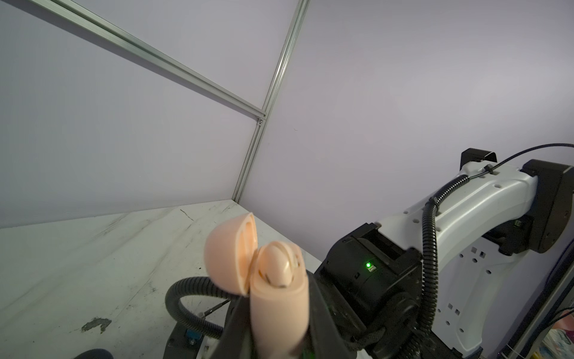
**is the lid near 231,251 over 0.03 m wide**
No.

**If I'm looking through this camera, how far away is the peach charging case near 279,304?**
~0.066 m.

